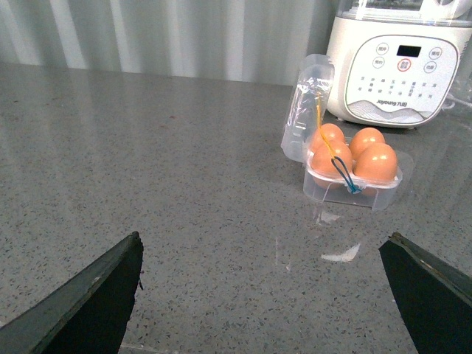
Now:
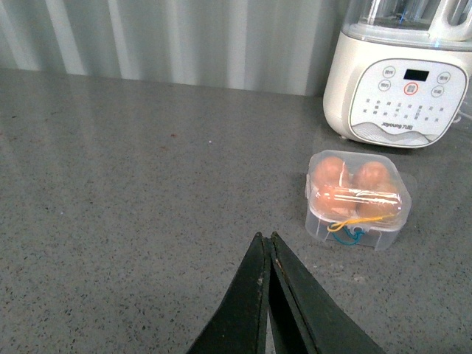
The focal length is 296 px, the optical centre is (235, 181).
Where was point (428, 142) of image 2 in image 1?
[423, 119]
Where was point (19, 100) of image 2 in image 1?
[21, 88]
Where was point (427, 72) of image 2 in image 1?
[419, 48]
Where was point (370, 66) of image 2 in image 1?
[364, 43]
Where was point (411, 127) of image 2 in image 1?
[405, 104]
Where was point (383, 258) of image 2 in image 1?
[380, 216]
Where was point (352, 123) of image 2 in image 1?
[347, 102]
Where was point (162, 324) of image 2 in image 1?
[161, 269]
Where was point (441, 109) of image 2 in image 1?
[434, 85]
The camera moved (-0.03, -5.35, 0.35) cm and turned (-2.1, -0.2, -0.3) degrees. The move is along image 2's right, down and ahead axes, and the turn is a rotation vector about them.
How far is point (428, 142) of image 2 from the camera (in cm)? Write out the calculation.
Same point in image 1: (423, 119)
Lens distortion: small
Without the rotation = (423, 119) rotated by (2.1, 0.2, 0.3) degrees = (426, 108)
Disparity in y = 108 - 142 = -34 px
Pixels from centre = 108 - 181 = -73 px
Depth = (focal length * move down - pixels from centre * move ahead) / disparity = (296 * (-5.35) - (-73) * 0.35) / (-34) = (-1583.6 - (-25.55)) / (-34) = -1558.05 / (-34) = 45.8 cm
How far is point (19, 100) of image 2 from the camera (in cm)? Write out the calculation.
Same point in image 1: (21, 88)
Lens distortion: small
Without the rotation = (21, 88) rotated by (2.1, 0.2, 0.3) degrees = (20, 75)
Disparity in y = 75 - 100 = -25 px
Pixels from centre = 75 - 181 = -106 px
Depth = (focal length * move down - pixels from centre * move ahead) / disparity = (296 * (-5.35) - (-106) * 0.35) / (-25) = (-1583.6 - (-37.1)) / (-25) = -1546.5 / (-25) = 61.9 cm
